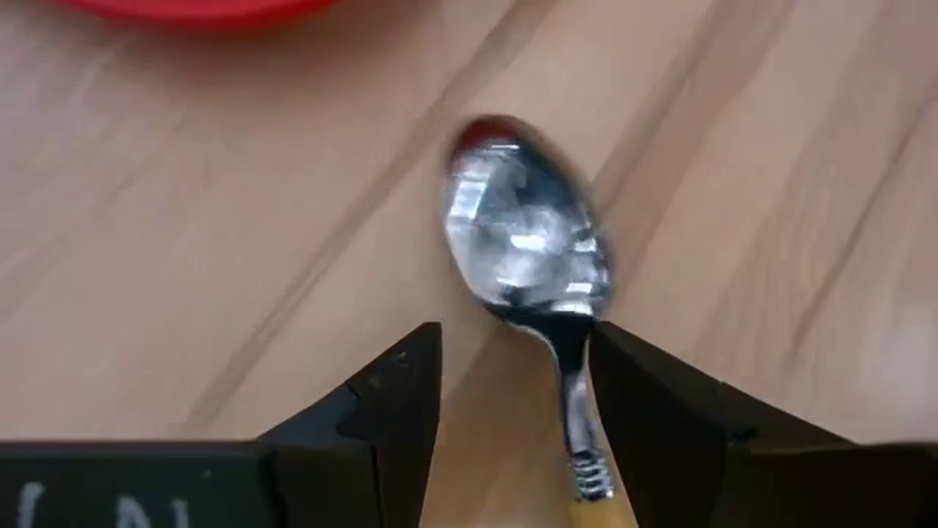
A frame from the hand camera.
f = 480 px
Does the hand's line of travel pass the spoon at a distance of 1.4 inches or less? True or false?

True

